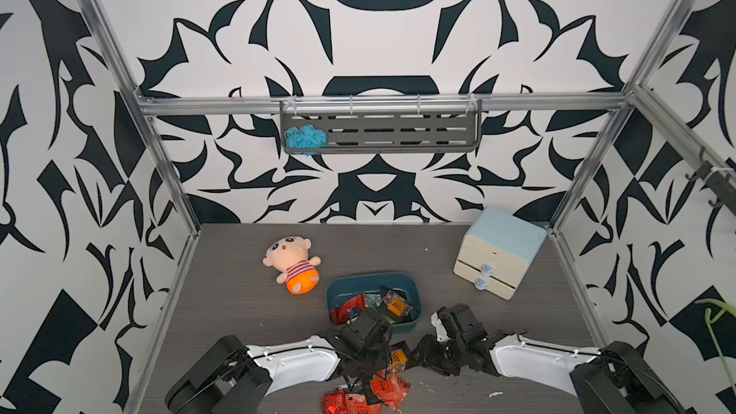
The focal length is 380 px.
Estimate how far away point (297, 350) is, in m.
0.57
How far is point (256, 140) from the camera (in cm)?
102.9
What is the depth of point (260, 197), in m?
1.18
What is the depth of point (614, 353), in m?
0.49
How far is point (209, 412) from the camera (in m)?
0.46
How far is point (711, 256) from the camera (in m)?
0.73
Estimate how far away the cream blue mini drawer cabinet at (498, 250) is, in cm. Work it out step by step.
Actual span ≈ 20.6 cm
Endpoints: (479, 285), (517, 216)
Apparent span = sqrt((517 - 479)^2 + (285 - 216)^2) = 79 px
Depth = focal length * actual span / apparent span = 380 * 20.6 / 79 = 99.1 cm
